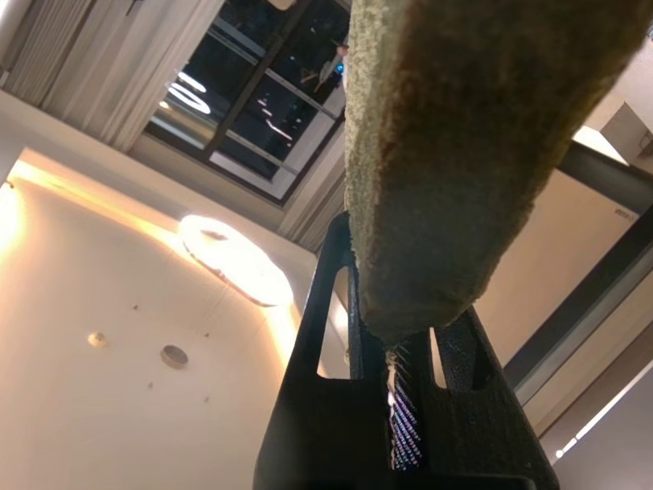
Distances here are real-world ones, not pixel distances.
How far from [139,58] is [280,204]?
1850 mm

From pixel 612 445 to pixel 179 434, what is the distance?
2479mm

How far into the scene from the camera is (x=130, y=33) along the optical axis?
4124 millimetres

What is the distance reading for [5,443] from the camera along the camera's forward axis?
226.5cm

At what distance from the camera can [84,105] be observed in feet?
14.175

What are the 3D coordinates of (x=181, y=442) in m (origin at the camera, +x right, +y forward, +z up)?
(-0.778, 2.760, -1.060)

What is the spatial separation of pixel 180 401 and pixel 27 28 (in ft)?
10.082

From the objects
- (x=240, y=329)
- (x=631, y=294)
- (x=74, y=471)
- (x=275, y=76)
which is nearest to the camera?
(x=74, y=471)

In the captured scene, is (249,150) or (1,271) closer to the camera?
(1,271)

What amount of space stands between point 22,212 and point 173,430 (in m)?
1.925

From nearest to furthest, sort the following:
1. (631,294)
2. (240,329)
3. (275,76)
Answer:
(631,294) < (240,329) < (275,76)

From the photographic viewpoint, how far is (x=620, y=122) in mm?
2822

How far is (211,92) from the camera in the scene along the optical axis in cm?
463.0

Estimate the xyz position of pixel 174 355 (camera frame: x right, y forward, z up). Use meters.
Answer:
(-0.965, 3.277, -0.697)

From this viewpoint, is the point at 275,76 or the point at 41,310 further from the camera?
the point at 275,76

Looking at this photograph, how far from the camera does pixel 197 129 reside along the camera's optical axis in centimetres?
478.0

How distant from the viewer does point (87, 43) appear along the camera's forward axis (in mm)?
4097

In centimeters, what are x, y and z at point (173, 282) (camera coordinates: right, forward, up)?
(-115.0, 389.7, -28.3)

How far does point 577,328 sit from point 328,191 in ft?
9.184

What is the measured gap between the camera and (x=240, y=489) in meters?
2.706

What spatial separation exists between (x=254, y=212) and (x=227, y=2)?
192.4 centimetres

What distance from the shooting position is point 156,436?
2.708 meters

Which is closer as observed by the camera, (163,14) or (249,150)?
(163,14)
